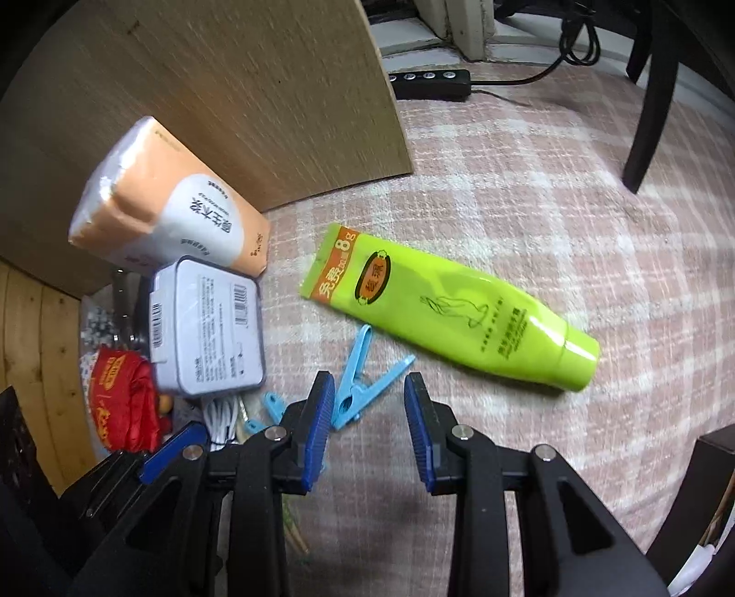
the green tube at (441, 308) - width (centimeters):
4.2
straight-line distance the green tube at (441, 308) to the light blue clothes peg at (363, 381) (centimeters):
5.4
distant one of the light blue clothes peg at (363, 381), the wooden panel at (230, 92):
light blue clothes peg
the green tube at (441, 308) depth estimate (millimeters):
124
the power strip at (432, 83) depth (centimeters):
13.9
